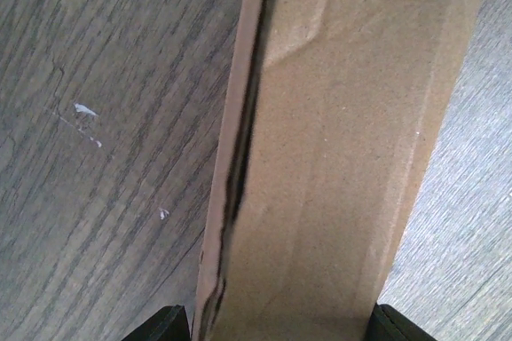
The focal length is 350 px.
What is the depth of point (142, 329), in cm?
7.5
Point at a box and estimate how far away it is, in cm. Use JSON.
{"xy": [345, 68], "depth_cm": 7.2}
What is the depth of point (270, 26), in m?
0.069
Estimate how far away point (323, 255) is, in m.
0.082
